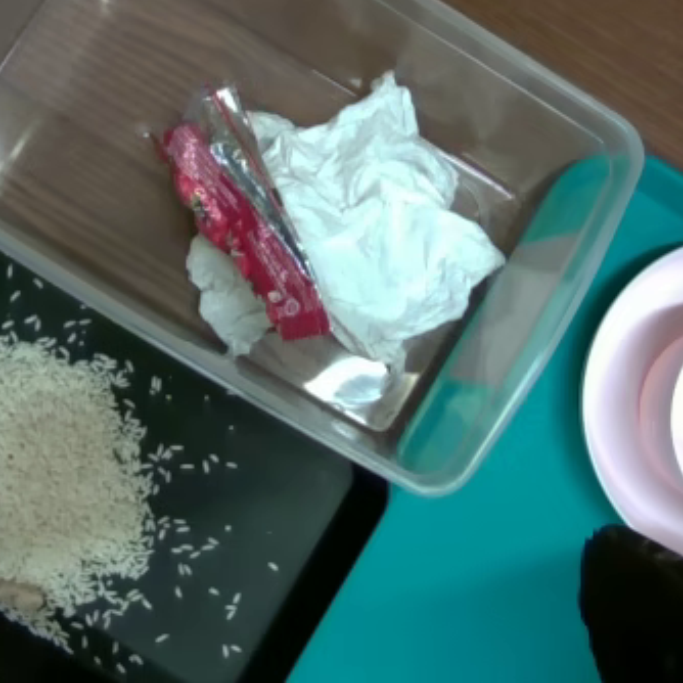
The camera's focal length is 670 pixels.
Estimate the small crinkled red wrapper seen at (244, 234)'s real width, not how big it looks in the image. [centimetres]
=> 4.0 centimetres
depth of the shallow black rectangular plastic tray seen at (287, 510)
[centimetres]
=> 36.2 centimetres
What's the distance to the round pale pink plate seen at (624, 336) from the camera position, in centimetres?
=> 36.8 centimetres
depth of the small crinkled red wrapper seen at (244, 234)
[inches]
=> 12.7 inches
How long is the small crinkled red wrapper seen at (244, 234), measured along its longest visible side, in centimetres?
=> 11.9 centimetres
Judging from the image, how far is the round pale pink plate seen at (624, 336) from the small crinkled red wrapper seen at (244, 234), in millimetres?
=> 220 millimetres
